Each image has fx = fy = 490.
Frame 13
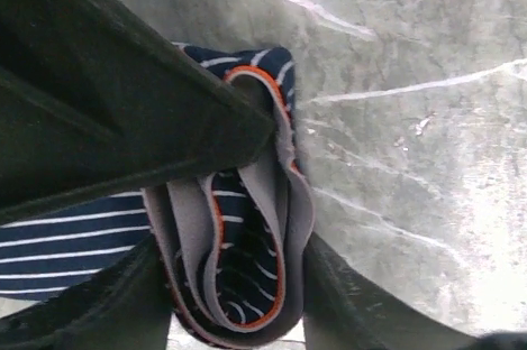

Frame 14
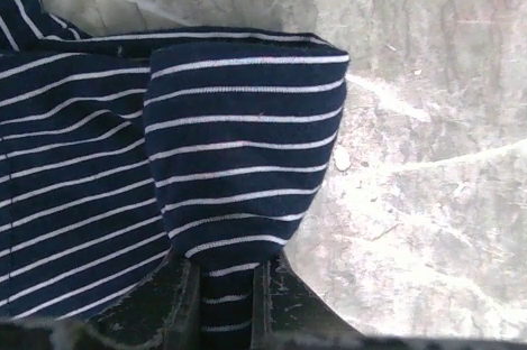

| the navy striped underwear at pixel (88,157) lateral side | Left |
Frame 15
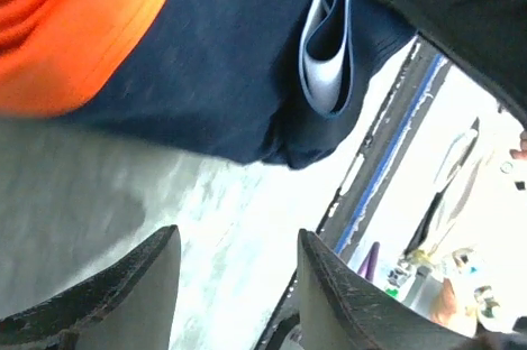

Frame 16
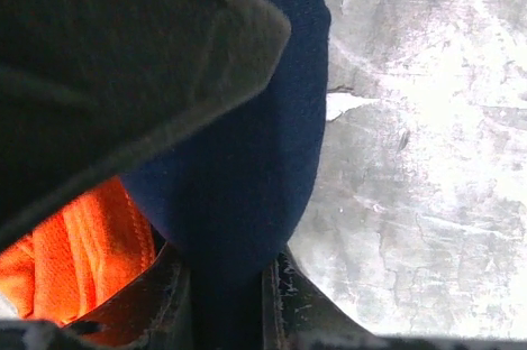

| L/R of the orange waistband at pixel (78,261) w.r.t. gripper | Left |
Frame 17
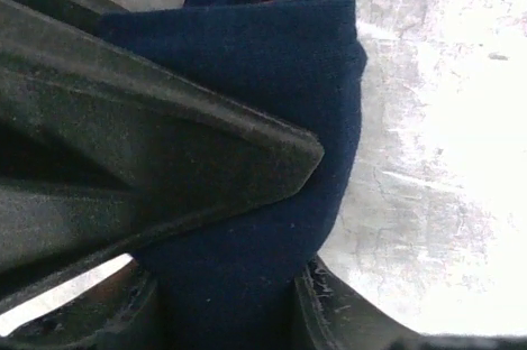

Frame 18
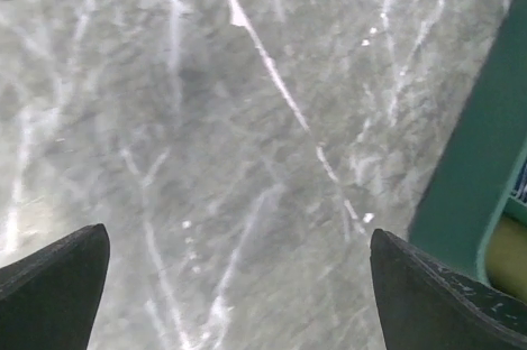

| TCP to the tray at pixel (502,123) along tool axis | 14.3 cm |
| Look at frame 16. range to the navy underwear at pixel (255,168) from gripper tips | 5.1 cm |
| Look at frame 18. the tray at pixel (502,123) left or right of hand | Right |
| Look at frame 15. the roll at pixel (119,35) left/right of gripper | Left |
